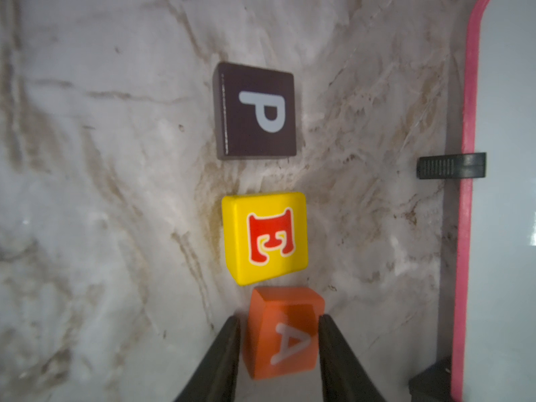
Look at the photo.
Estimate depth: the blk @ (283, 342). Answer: 9 cm
